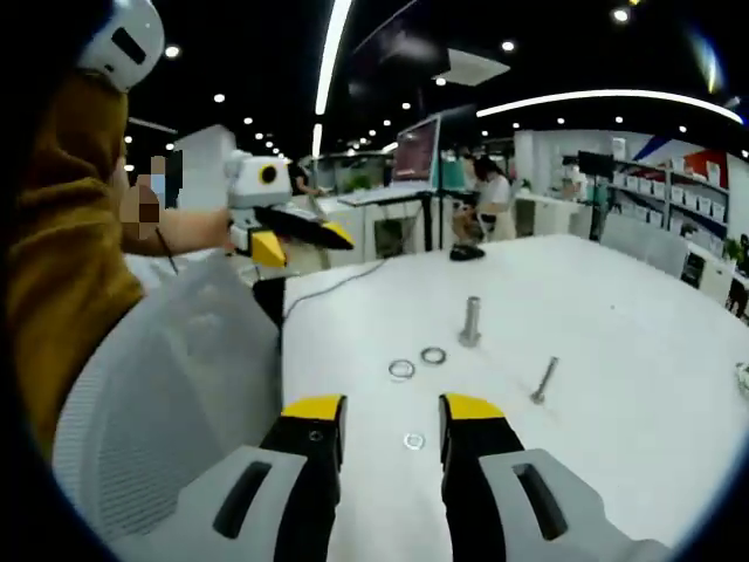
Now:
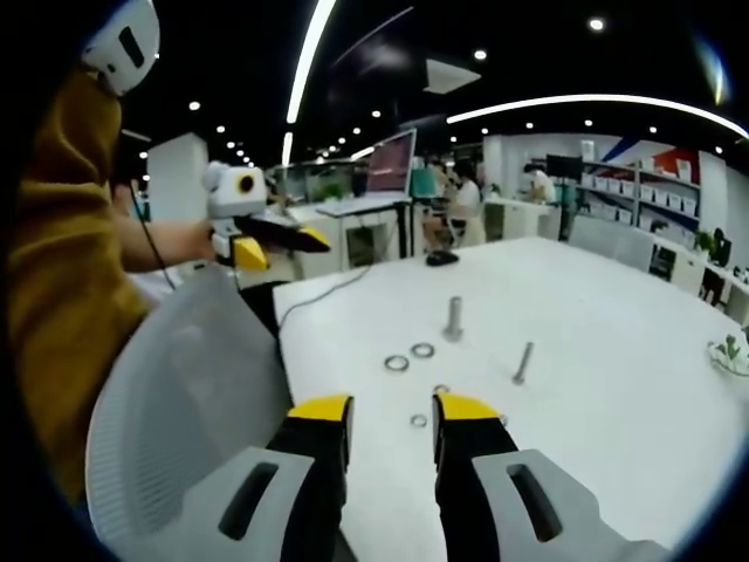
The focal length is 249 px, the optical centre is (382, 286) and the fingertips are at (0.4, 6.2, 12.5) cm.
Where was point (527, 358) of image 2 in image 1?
[549, 375]
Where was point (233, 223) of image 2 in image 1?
[253, 214]
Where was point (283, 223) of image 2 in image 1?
[306, 215]
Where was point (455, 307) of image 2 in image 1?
[473, 308]
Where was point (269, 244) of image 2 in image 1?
[290, 237]
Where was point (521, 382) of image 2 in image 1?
[541, 401]
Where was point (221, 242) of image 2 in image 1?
[239, 234]
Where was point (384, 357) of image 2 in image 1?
[390, 361]
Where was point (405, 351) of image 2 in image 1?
[414, 356]
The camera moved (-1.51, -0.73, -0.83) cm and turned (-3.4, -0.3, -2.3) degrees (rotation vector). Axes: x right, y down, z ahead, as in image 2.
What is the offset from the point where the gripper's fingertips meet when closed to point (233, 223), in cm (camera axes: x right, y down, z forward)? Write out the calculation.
Same point in image 1: (253, 214)
Lens distortion: too large to triangulate
Depth by eye ≈ 25.4 cm
Right of the camera ≈ -18.0 cm
Down from the camera ≈ -7.6 cm
Offset = (right, down, depth) - fingertips = (-18.0, -7.6, 25.4) - (0.4, 6.2, 12.5) = (-18.4, -13.8, 12.9) cm
If I closed now, would that point be between the fingertips? no
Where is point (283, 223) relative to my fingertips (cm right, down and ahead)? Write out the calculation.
Same point in image 1: (306, 215)
Lens distortion: too large to triangulate
Depth by eye ≈ 29.5 cm
Right of the camera ≈ -12.7 cm
Down from the camera ≈ -8.1 cm
Offset = (right, down, depth) - fingertips = (-12.7, -8.1, 29.5) - (0.4, 6.2, 12.5) = (-13.1, -14.3, 17.0) cm
If I closed now, would that point be between the fingertips? no
